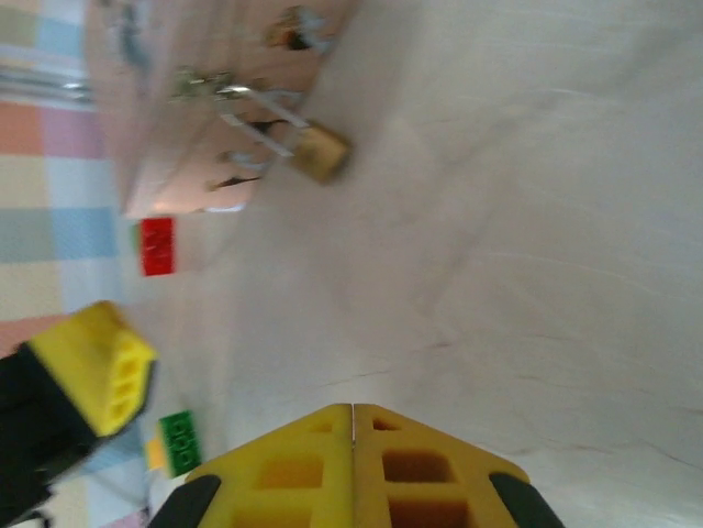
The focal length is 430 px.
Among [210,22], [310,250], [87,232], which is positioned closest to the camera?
[210,22]

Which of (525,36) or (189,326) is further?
(189,326)

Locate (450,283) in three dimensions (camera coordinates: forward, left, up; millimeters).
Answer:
(195, -47, -8)

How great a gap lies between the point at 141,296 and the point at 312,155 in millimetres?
461

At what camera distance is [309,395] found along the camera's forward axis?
0.292 m

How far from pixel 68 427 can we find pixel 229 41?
197 millimetres

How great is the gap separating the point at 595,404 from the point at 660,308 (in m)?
0.041

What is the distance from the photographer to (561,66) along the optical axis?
0.150 metres

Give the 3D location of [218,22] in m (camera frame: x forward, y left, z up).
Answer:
(0.199, 0.060, 0.113)

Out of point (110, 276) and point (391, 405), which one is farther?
point (110, 276)

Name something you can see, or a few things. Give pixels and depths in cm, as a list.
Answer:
- padlock (319,151): 23.1 cm

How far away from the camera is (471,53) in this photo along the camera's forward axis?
6.92 inches

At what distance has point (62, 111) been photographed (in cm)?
73.8

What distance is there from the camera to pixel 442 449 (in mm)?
70

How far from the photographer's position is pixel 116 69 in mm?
274

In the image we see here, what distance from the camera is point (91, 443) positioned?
0.194m

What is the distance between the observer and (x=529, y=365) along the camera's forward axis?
0.555 feet

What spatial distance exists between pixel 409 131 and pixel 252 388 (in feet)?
0.821
